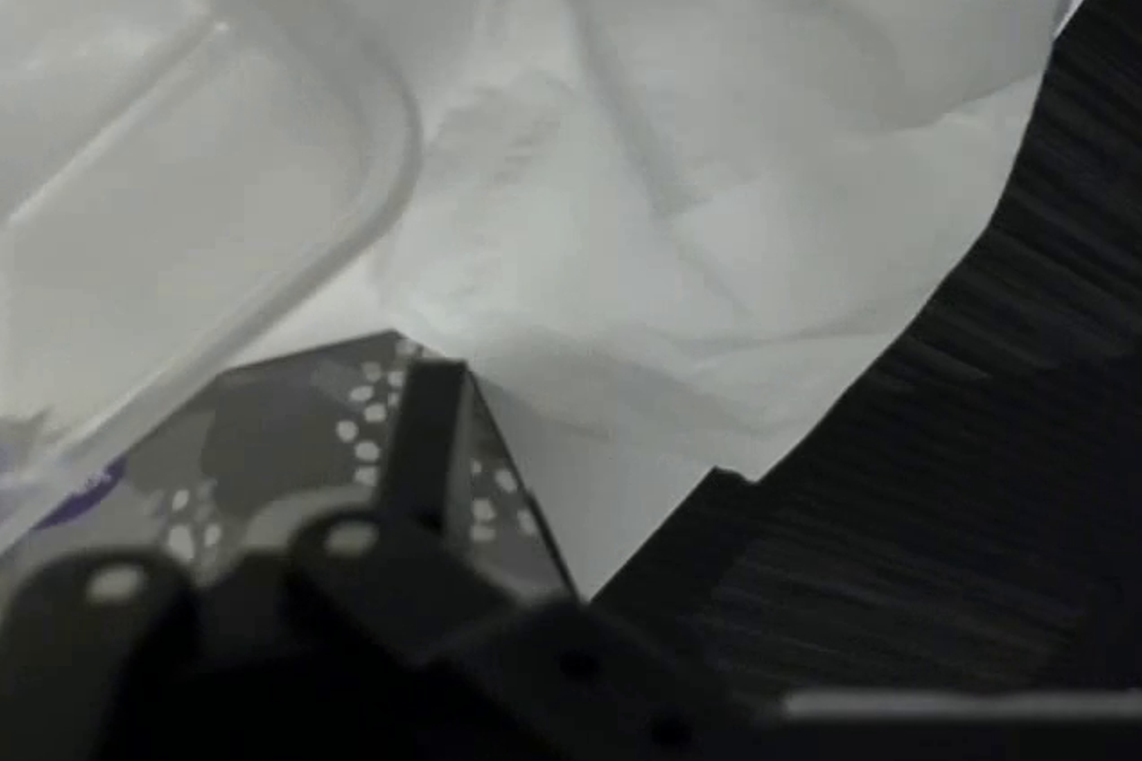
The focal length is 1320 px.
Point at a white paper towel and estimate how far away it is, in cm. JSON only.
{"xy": [740, 110], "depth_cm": 28.8}
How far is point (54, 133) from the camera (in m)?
0.25
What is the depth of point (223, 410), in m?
0.30
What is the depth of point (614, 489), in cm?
35.7
